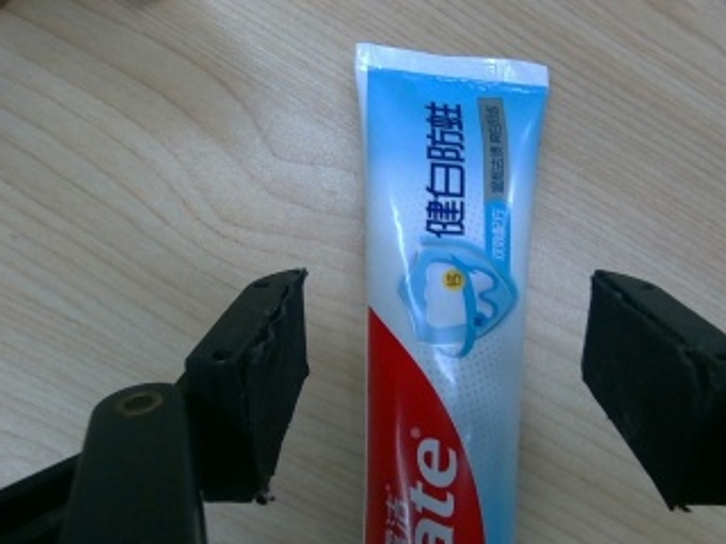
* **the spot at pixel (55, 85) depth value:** 158 millimetres
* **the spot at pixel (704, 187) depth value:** 148 millimetres
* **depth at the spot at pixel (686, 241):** 148 millimetres
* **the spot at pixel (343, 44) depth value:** 155 millimetres
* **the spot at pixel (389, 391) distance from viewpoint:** 124 millimetres
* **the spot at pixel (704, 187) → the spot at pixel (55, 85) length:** 205 millimetres
